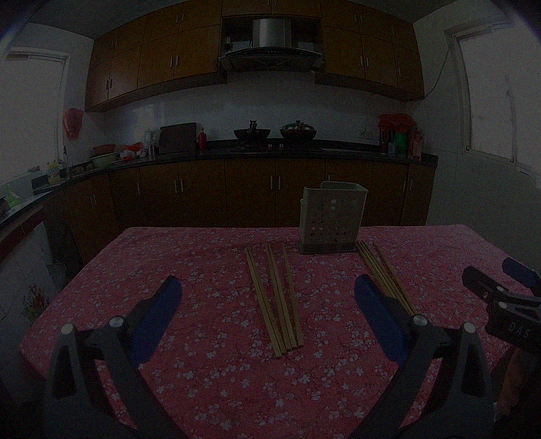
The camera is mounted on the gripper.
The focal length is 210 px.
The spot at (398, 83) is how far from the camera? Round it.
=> Roughly 129 centimeters from the viewpoint.
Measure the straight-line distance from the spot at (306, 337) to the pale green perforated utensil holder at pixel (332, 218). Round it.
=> Roughly 23 centimeters.
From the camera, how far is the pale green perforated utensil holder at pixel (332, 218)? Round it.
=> The camera is 38 centimeters from the pale green perforated utensil holder at pixel (332, 218).
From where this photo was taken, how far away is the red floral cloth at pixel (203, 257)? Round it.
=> Its depth is about 39 centimeters.
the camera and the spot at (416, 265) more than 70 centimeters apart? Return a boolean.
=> False
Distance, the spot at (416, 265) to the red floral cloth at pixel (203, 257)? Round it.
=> I'd say 44 centimeters.
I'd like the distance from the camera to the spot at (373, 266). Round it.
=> I'd estimate 35 centimeters.
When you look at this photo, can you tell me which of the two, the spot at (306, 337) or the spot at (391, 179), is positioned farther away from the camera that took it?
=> The spot at (391, 179), it's more distant.
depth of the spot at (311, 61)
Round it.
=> The spot at (311, 61) sits about 133 centimeters away.
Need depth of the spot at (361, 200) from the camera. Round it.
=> Roughly 37 centimeters from the viewpoint.
